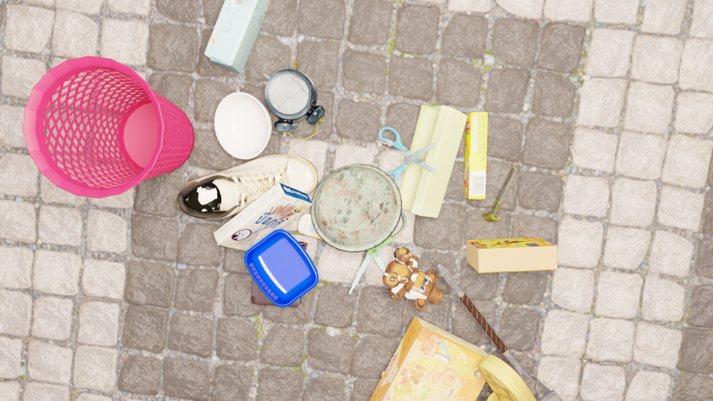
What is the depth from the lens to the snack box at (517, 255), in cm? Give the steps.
Opposite edges: (466, 256), (557, 253)
True size across the line of sight: about 15.3 cm
Apparent size = sqrt((557 - 466)^2 + (256 - 253)^2) = 91 px
Focal length: about 510 px
Distance from the camera = focal length * true size / apparent size = 510 * 15.3 / 91 = 85.7 cm
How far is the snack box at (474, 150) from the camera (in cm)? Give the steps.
Opposite edges: (477, 111), (475, 199)
True size across the line of sight: about 15.1 cm
Apparent size = sqrt((477 - 475)^2 + (199 - 111)^2) = 88 px
Distance from the camera = focal length * true size / apparent size = 510 * 15.1 / 88 = 87.5 cm
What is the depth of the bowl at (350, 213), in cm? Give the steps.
Opposite edges: (310, 210), (402, 210)
True size across the line of sight: about 15.2 cm
Apparent size = 402 - 310 = 92 px
Distance from the camera = focal length * true size / apparent size = 510 * 15.2 / 92 = 84.3 cm
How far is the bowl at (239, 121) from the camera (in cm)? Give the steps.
Opposite edges: (243, 92), (243, 159)
True size across the line of sight: about 11.4 cm
Apparent size = 159 - 92 = 67 px
Distance from the camera = focal length * true size / apparent size = 510 * 11.4 / 67 = 86.8 cm
